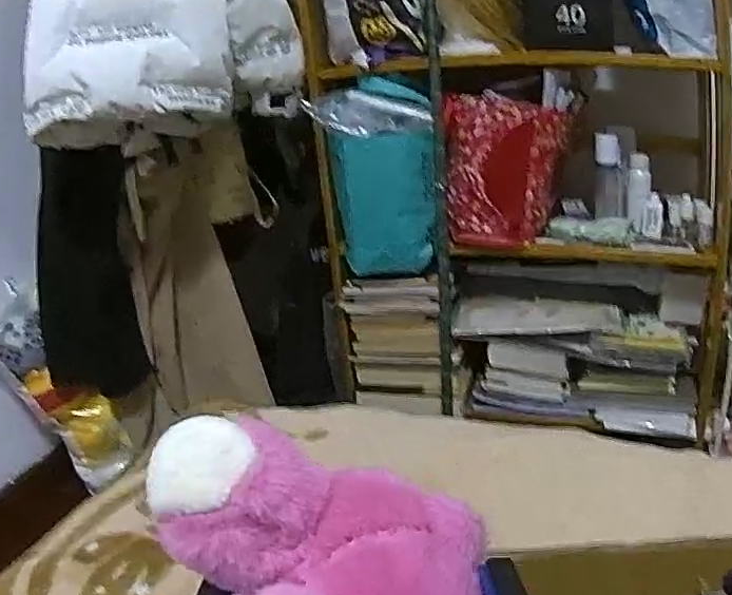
Which is nearer in depth, the spot at pixel (132,247) or the spot at pixel (320,415)? Answer in a sentence. -> From the camera's viewpoint, the closer of the spot at pixel (132,247) and the spot at pixel (320,415) is the spot at pixel (320,415).
i need the depth for the spot at pixel (269,450)
Report lengths in inches. Answer in a sentence. -> Relative to the camera, the spot at pixel (269,450) sits at a depth of 4.1 inches.
depth of the spot at pixel (677,204)
Report lengths in inches. Answer in a sentence. -> In this image, the depth of the spot at pixel (677,204) is roughly 41.4 inches.
Where along the depth axis is the spot at pixel (468,573), counting from the camera, in inches? Answer in a sentence. -> From the viewpoint of this photo, the spot at pixel (468,573) is 3.9 inches away.
The spot at pixel (294,519) or the spot at pixel (34,336): which one is nearer the camera? Answer in a sentence. -> Depth-wise, of the spot at pixel (294,519) and the spot at pixel (34,336), the nearer is the spot at pixel (294,519).
how far apart the spot at pixel (320,415) and the spot at pixel (294,519)
Report lengths in inches. Answer in a sentence. -> The estimated distance from the spot at pixel (294,519) to the spot at pixel (320,415) is 20.4 inches.
Length of the straight line joining the spot at pixel (34,336) and the spot at pixel (468,573), in inches? Answer in a sentence. -> The real-world distance between the spot at pixel (34,336) and the spot at pixel (468,573) is approximately 45.0 inches.
